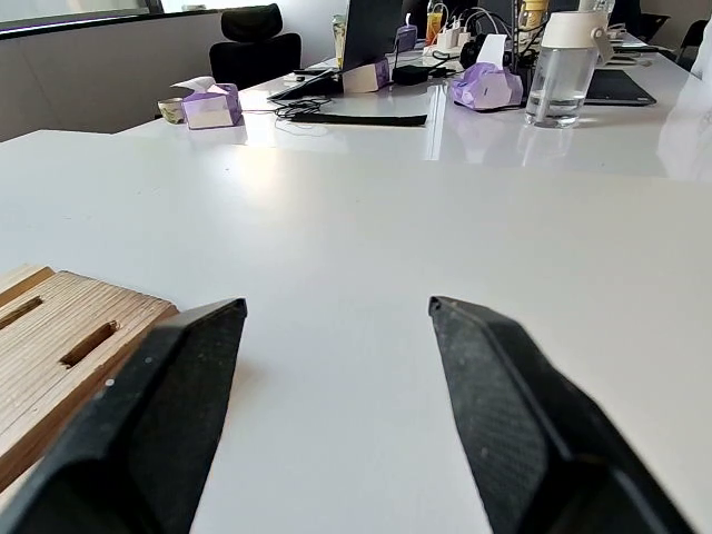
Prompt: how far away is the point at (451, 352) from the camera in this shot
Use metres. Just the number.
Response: 0.091

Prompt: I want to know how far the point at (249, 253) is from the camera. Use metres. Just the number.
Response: 0.328

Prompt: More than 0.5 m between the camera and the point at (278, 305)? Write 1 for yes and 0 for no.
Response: 0

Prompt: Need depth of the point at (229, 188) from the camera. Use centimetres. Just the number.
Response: 45.6

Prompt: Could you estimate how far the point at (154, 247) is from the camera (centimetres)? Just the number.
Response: 35.0

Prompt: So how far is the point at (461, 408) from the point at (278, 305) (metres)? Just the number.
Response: 0.200

